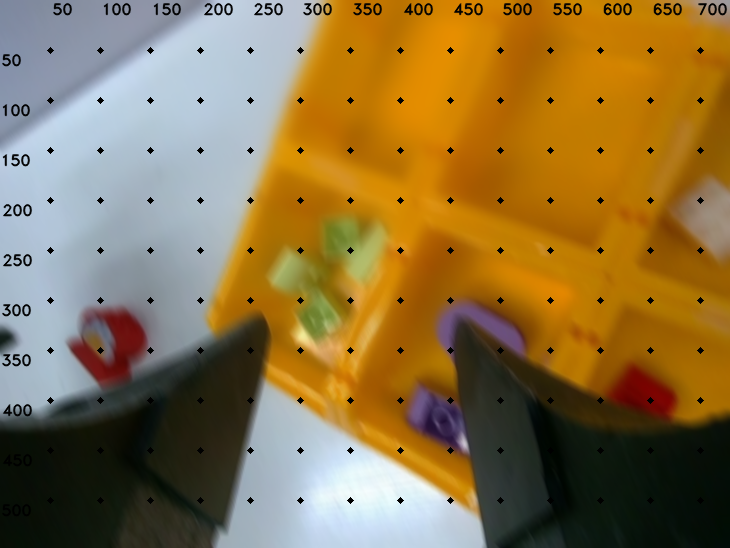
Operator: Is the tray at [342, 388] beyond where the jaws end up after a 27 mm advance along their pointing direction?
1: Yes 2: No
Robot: 1: Yes
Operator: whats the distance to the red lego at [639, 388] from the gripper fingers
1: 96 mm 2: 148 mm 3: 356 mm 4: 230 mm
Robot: 4: 230 mm
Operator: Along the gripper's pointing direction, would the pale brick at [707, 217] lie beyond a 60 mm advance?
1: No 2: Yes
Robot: 2: Yes
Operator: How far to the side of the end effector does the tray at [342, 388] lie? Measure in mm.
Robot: left: 16 mm
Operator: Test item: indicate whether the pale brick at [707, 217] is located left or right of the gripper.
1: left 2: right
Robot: 2: right
